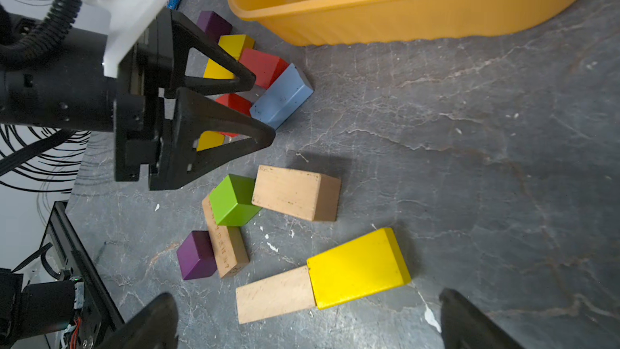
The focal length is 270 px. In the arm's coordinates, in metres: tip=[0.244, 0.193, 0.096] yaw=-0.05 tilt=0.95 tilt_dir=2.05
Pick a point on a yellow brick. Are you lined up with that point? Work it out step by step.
Yellow brick: at (356, 269)
Where the gripper would land if it went straight down: (385, 282)
Offset right in the image ≈ -0.017 m
Offset up in the image ≈ 0.006 m
Image right, in the arm's axes = (cos(yaw), sin(yaw)) = (cos(-0.05), sin(-0.05)) = (0.999, -0.050)
Image up, in the arm's axes = (-sin(yaw), cos(yaw)) = (0.050, 0.999)
Move = offset right × image right + offset up × image up = -0.017 × (0.999, -0.050) + 0.006 × (0.050, 0.999) = (-0.017, 0.007) m
Goal = tip + move = (0.244, 0.193) + (-0.017, 0.007) = (0.227, 0.200) m
Length of the move = √((-0.017)² + 0.007²) = 0.018 m
Lined up (within 0.02 m)? 0.018 < 0.02, so yes
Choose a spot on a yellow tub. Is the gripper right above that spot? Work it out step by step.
Yellow tub: at (411, 21)
Where the gripper would land if it went straight down: (385, 282)
Offset right in the image ≈ 0.036 m
Offset up in the image ≈ 0.131 m
Image right, in the arm's axes = (cos(yaw), sin(yaw)) = (cos(-0.05), sin(-0.05)) = (0.999, -0.050)
Image up, in the arm's axes = (-sin(yaw), cos(yaw)) = (0.050, 0.999)
Move = offset right × image right + offset up × image up = 0.036 × (0.999, -0.050) + 0.131 × (0.050, 0.999) = (0.043, 0.129) m
Goal = tip + move = (0.244, 0.193) + (0.043, 0.129) = (0.287, 0.322) m
Length of the move = √(0.043² + 0.129²) = 0.136 m
Lined up (within 0.02 m)? 0.136 ≥ 0.02, so no
